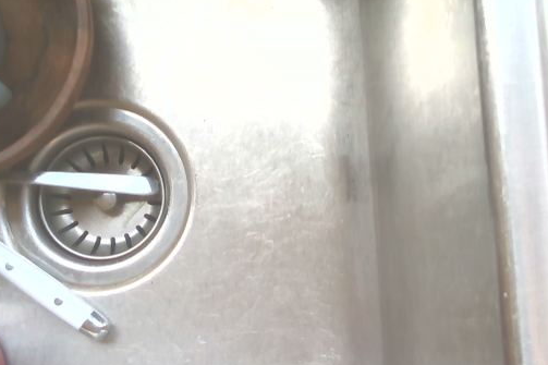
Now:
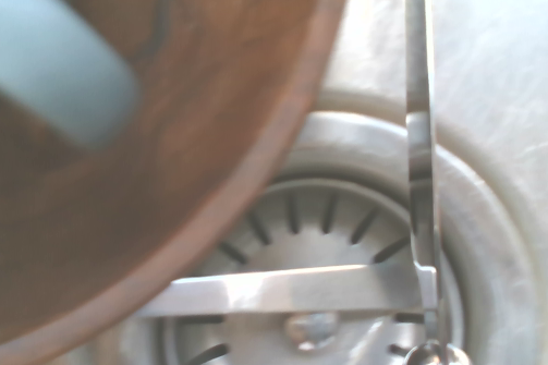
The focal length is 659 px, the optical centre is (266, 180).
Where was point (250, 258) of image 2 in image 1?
[82, 161]
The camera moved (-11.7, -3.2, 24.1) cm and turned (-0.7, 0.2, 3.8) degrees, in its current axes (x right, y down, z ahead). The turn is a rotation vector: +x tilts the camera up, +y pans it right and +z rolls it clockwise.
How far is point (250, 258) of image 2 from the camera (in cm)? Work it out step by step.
Match in image 1: (82, 161)
Lens distortion: small
Without the rotation = (82, 161) rotated by (0.7, -0.2, -3.8) degrees = (78, 165)
Disparity in x = 78 - 250 = -172 px
Pixels from centre = 78 - 266 = -188 px
Depth = (focal length * move right - pixels from centre * move ahead) / disparity = (659 * (-11.7) - (-188) * 24.1) / (-172) = (-7710.3 - (-4530.8)) / (-172) = -3179.5 / (-172) = 18.5 cm
